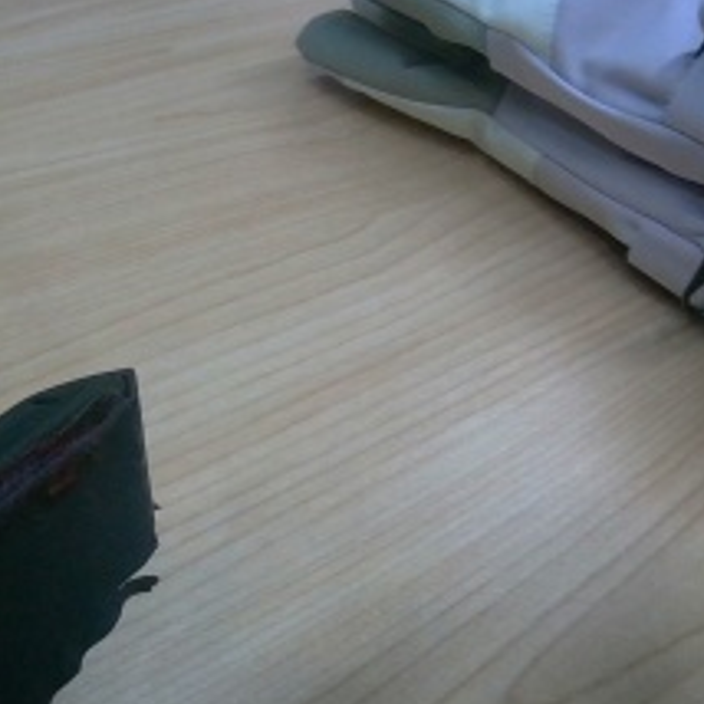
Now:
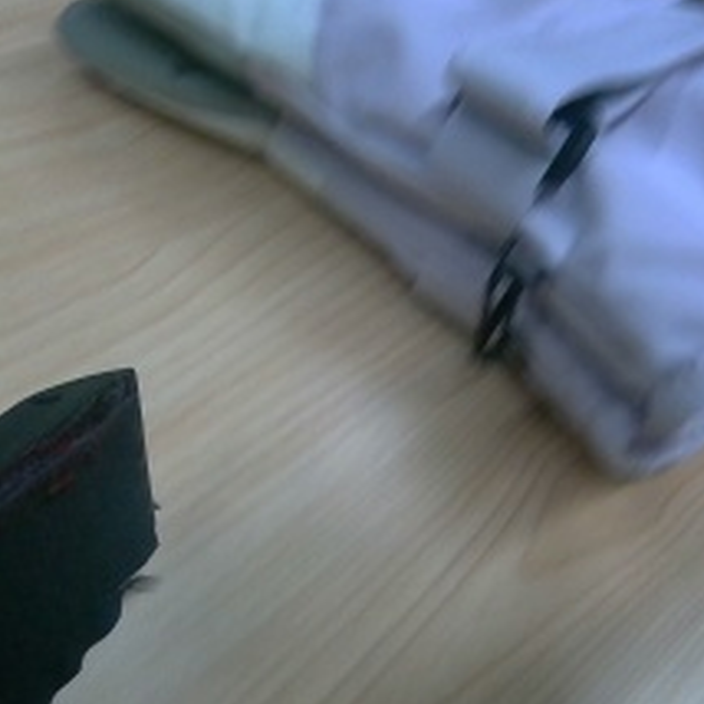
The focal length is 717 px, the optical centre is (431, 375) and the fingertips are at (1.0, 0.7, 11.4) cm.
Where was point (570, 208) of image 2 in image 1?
out of view
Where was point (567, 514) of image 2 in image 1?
out of view
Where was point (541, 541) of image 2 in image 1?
out of view
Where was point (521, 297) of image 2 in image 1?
out of view
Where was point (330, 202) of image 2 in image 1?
[545, 178]
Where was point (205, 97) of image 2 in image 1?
[429, 88]
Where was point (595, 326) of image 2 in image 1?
out of view
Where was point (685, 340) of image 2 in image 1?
out of view
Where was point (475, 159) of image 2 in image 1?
out of view
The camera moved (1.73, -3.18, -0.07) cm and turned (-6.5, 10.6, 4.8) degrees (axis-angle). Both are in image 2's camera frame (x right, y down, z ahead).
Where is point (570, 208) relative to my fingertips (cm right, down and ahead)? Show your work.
Match in image 1: out of view, so can't triangulate
Estimated depth: about 13.4 cm
Right of the camera = (x - centre x) * depth / focal length = (570 - 431) * 13.4 / 717 = 2.6 cm
Down from the camera = (y - centre y) * depth / focal length = (208 - 375) * 13.4 / 717 = -3.1 cm
Offset = (right, down, depth) - fingertips = (2.6, -3.1, 13.4) - (1.0, 0.7, 11.4) = (1.6, -3.8, 2.0) cm
Between the fingers? no
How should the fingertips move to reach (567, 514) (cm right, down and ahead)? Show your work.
Match in image 1: out of view, so can't triangulate
Estimated depth: about 16.2 cm
Right of the camera = (x - centre x) * depth / focal length = (567 - 431) * 16.2 / 717 = 3.1 cm
Down from the camera = (y - centre y) * depth / focal length = (514 - 375) * 16.2 / 717 = 3.1 cm
Offset = (right, down, depth) - fingertips = (3.1, 3.1, 16.2) - (1.0, 0.7, 11.4) = (2.1, 2.4, 4.8) cm
Between the fingers? no
